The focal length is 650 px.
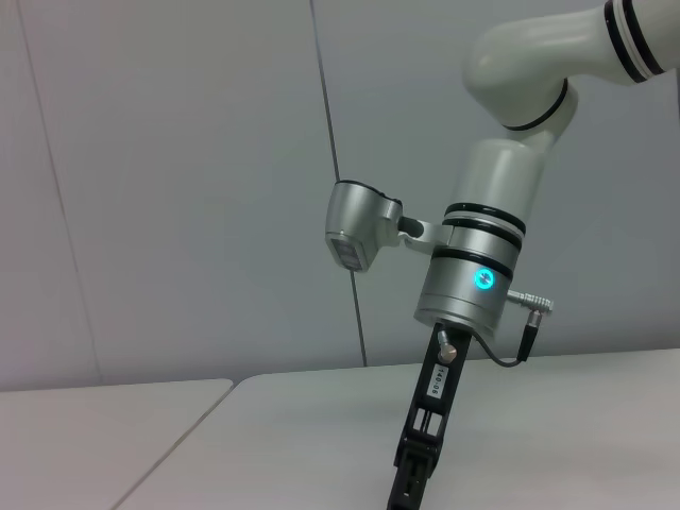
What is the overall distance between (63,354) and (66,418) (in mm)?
126

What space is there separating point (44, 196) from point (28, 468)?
0.333 meters

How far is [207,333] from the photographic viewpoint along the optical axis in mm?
812

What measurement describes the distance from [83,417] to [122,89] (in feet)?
1.246

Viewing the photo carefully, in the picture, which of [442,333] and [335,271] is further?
[335,271]

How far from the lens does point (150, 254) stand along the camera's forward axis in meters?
0.799

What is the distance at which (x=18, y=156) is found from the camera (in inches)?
31.27

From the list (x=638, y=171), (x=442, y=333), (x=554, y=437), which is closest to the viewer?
(x=442, y=333)

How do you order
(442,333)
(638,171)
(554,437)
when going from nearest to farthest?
(442,333)
(554,437)
(638,171)

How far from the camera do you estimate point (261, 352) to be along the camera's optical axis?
0.806 m

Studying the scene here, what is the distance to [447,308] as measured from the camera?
408 millimetres

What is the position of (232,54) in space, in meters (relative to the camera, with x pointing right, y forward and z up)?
(-0.111, 0.719, 0.225)

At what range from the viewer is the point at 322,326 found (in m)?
0.784

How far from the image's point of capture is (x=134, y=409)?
74.5 cm

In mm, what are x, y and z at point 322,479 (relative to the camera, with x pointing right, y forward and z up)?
(-8, 534, -182)

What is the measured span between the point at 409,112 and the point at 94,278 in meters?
0.442

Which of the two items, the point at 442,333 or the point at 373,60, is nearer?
the point at 442,333

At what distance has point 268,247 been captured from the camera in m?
0.770

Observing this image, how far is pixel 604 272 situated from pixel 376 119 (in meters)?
0.297

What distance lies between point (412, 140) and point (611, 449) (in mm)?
365

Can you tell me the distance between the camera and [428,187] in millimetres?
717

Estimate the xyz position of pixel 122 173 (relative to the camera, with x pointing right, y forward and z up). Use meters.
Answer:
(-0.251, 0.778, 0.101)
